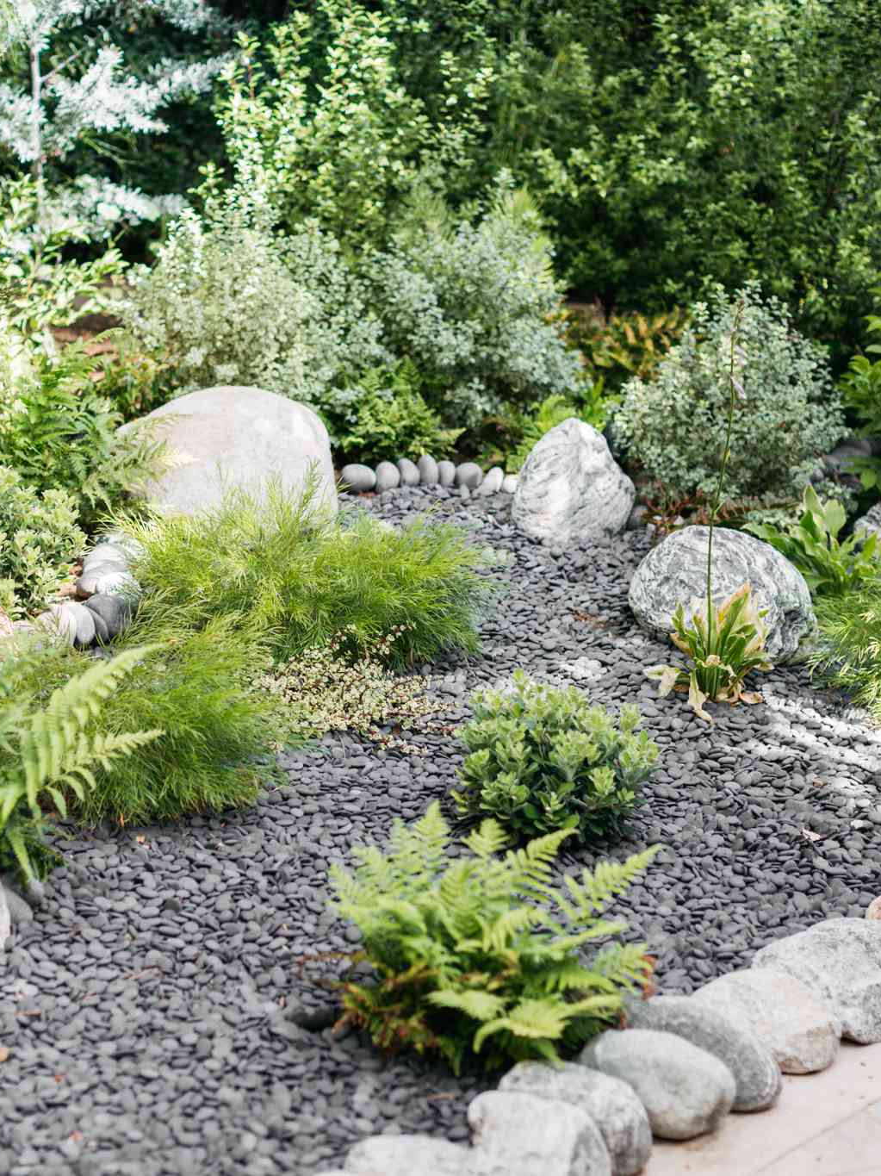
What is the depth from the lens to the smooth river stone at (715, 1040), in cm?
322.3
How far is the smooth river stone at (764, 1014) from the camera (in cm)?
337.7
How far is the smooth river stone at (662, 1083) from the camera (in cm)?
307.2
